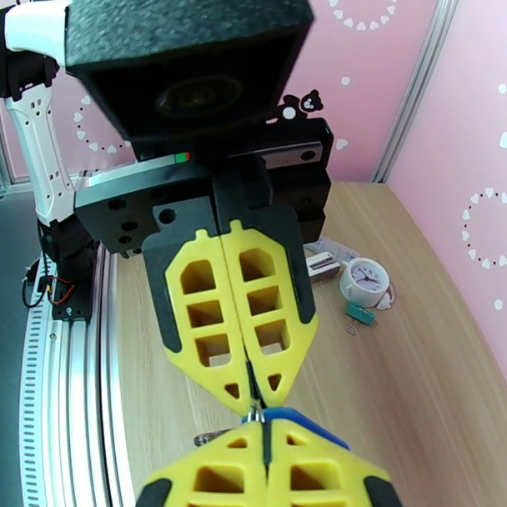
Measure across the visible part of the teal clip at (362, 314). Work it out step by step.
Actual span ≈ 5.4 cm
Edge pixels: (346, 307), (373, 320)
Span in the image = sqrt((373 - 346)^2 + (320 - 307)^2) = 30 px
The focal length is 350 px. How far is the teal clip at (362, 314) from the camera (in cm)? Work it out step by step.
Depth = focal length * actual span / span in the image = 350 * 5.4 / 30 = 63.0 cm
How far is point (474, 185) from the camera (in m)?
0.654
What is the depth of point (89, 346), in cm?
47.2
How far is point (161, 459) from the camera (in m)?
0.387
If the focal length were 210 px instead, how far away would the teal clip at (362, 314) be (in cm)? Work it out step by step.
Depth = focal length * actual span / span in the image = 210 * 5.4 / 30 = 37.8 cm
